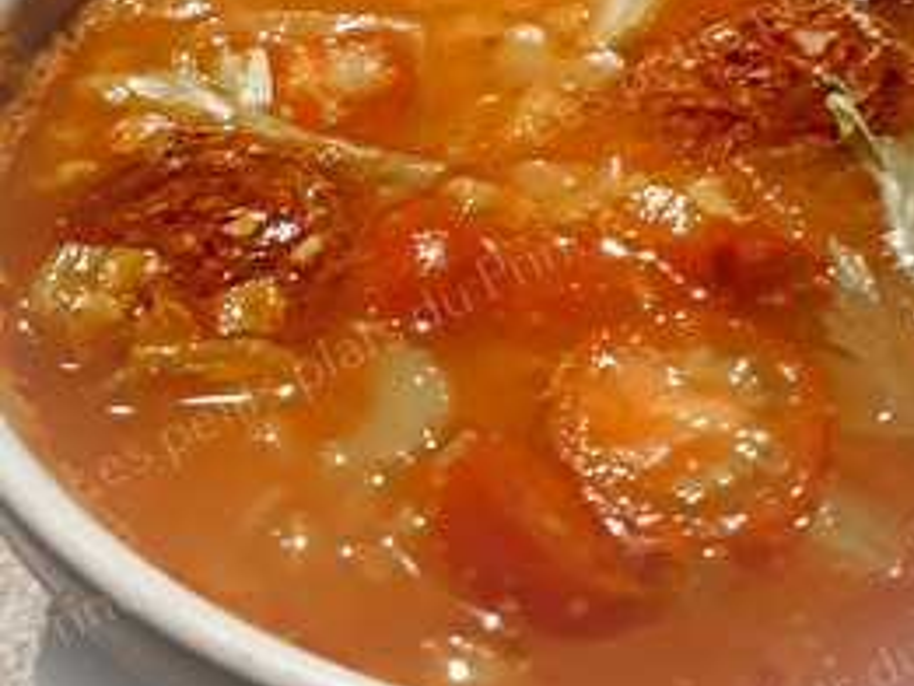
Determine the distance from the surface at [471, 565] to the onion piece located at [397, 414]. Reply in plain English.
Approximately 2.3 centimeters.
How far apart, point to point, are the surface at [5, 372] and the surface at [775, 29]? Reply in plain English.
approx 11.3 centimeters
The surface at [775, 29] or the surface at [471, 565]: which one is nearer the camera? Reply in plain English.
The surface at [471, 565] sits closer.
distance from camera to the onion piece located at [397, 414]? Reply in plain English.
About 36.5 centimeters from the camera.
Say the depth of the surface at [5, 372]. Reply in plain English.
Depth: 37.0 centimeters.
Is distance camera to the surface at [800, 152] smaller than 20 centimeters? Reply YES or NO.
NO.
